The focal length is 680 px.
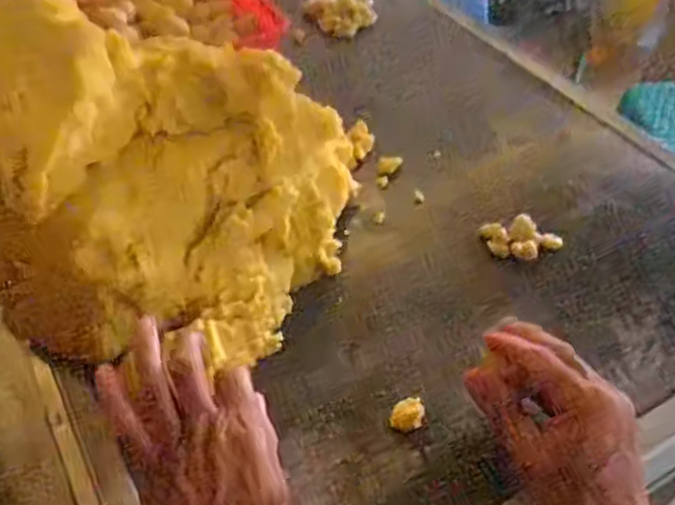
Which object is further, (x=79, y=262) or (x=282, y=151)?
(x=282, y=151)

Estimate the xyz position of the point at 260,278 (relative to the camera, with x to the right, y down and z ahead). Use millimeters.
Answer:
(-62, 21, 551)

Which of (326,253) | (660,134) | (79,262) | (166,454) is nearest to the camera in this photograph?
(166,454)

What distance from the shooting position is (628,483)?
1.321 feet

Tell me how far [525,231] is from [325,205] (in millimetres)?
177

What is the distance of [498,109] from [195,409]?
53.1 cm

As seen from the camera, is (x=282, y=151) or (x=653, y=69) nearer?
(x=282, y=151)

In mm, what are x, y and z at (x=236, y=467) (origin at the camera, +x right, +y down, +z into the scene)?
(-61, 130, 410)

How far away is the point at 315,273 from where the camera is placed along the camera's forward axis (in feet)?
1.934

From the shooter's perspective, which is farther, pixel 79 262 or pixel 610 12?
pixel 610 12

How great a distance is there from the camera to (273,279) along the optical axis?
562 millimetres

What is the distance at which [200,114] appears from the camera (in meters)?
0.512

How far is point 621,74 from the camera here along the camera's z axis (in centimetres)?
184.8

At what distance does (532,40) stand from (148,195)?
1833mm

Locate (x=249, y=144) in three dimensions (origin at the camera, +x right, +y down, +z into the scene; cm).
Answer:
(-6.7, -8.2, 51.7)

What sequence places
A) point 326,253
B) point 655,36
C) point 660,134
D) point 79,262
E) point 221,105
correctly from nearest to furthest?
1. point 79,262
2. point 221,105
3. point 326,253
4. point 660,134
5. point 655,36

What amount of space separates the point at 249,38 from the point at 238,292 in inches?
15.24

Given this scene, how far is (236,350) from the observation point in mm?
516

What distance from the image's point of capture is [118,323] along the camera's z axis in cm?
48.0

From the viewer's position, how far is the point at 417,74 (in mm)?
872

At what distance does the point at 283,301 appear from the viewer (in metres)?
0.556

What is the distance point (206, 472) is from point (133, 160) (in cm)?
22.7

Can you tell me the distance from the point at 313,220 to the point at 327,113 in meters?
0.092
